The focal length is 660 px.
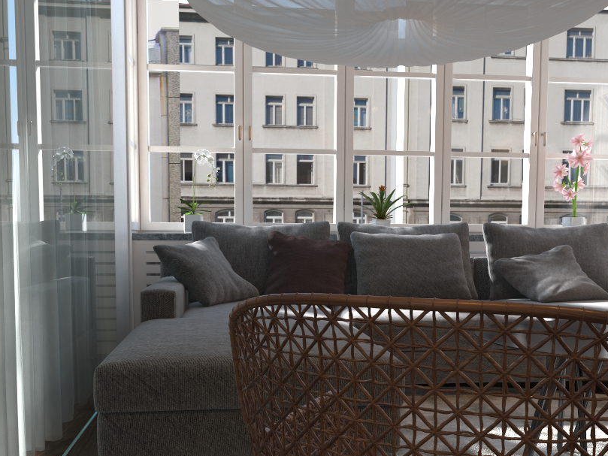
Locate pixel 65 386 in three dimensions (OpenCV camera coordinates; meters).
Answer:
(-0.87, 0.57, 2.37)

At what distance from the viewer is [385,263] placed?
3.77m

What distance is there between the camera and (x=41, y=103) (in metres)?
2.17

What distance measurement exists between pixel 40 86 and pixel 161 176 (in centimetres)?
5997

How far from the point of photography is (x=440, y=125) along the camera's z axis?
4.68 metres

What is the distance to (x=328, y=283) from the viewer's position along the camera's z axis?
3.66m

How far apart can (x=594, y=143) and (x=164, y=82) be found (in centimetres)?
3608

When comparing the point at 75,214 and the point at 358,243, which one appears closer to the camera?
the point at 75,214

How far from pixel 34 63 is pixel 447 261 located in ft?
8.15

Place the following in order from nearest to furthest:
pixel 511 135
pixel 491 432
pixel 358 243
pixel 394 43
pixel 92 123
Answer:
pixel 394 43 → pixel 491 432 → pixel 92 123 → pixel 358 243 → pixel 511 135

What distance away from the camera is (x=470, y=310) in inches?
31.3

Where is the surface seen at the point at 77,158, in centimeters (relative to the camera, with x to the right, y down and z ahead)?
(-90, -27, 267)

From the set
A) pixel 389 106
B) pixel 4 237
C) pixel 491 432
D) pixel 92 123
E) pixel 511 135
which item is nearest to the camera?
pixel 4 237

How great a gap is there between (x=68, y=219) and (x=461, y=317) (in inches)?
71.5

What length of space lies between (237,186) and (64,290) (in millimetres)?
2218

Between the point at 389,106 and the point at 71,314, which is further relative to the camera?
the point at 389,106

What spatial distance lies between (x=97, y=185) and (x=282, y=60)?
192 ft

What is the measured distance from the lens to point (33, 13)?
2110 millimetres

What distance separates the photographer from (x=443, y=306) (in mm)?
807

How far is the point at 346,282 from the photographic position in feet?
12.7

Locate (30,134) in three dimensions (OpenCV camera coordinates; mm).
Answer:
(-826, -281, 2040)

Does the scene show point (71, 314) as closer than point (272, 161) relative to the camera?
Yes

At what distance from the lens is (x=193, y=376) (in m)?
1.99
